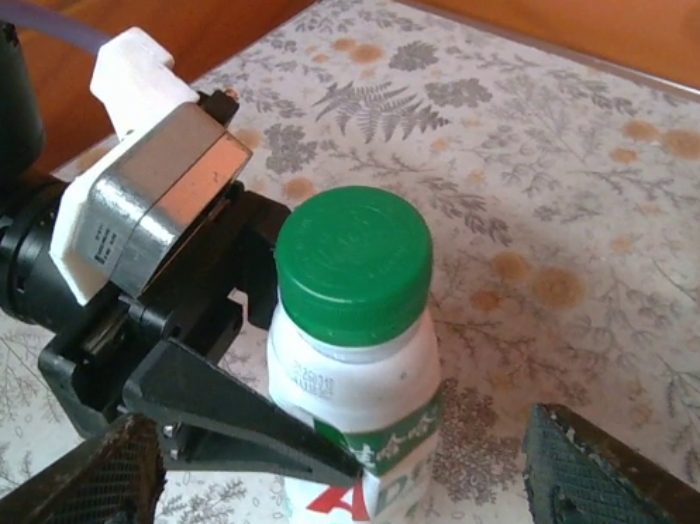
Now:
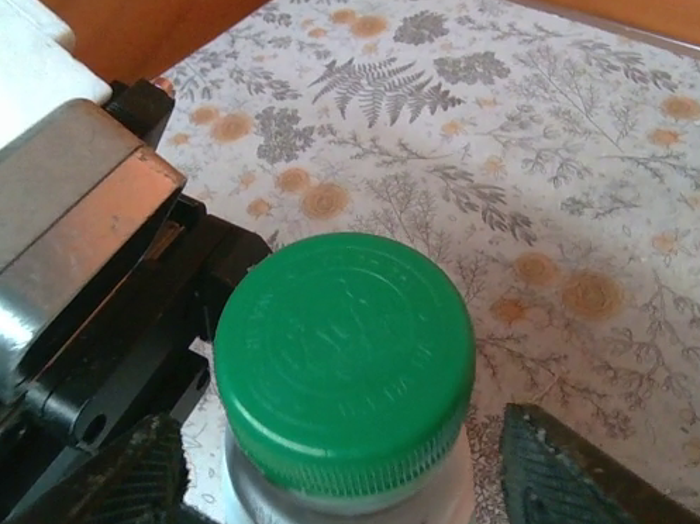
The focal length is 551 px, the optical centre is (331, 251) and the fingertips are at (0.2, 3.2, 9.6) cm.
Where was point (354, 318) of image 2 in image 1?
[361, 231]
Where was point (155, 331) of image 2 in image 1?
[212, 272]
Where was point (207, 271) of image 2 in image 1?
[250, 228]
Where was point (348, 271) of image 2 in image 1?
[357, 207]
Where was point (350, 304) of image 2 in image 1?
[358, 224]
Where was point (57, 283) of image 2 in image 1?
[184, 211]
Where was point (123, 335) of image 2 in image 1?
[196, 275]
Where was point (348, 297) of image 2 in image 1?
[357, 221]
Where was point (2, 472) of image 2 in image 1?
[112, 363]
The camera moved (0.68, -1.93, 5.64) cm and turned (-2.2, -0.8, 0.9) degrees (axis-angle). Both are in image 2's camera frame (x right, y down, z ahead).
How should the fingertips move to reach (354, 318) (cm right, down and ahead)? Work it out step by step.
Match in image 1: (361, 231)
Lens distortion: small
Corrected for the turn = (361, 231) rotated by (2.2, 0.8, -0.9) degrees = (368, 209)
Parallax in y = 209 - 318 = -109 px
Pixels from centre = 209 - 251 = -42 px
Depth = (focal length × move down - pixels from centre × move ahead) / parallax = (551 × (-1.93) - (-42) × 5.64) / (-109) = (-1063.43 - (-236.88)) / (-109) = -826.55 / (-109) = 7.6 cm
Right of the camera = (x - centre x) × depth / focal length = (354 - 331) × 7.6 / 551 = 0.3 cm
Down from the camera = (y - centre y) × depth / focal length = (318 - 251) × 7.6 / 551 = 0.9 cm
From the fingertips = (right, down, depth) - fingertips = (0.3, 0.9, 7.6) - (0.2, 3.2, 9.6) = (0.1, -2.3, -2.0) cm
Between the fingers? no
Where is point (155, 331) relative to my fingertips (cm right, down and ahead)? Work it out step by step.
Match in image 1: (212, 272)
Lens distortion: small
Corrected for the turn = (212, 272) rotated by (2.2, 0.8, -0.9) degrees = (220, 253)
Parallax in y = 253 - 331 = -78 px
Pixels from centre = 253 - 251 = 2 px
Depth = (focal length × move down - pixels from centre × move ahead) / parallax = (551 × (-1.93) - 2 × 5.64) / (-78) = (-1063.43 - 11.28) / (-78) = -1074.71 / (-78) = 13.8 cm
Right of the camera = (x - centre x) × depth / focal length = (155 - 331) × 13.8 / 551 = -4.4 cm
Down from the camera = (y - centre y) × depth / focal length = (331 - 251) × 13.8 / 551 = 2.0 cm
From the fingertips = (right, down, depth) - fingertips = (-4.4, 2.0, 13.8) - (0.2, 3.2, 9.6) = (-4.6, -1.2, 4.2) cm
Between the fingers? no
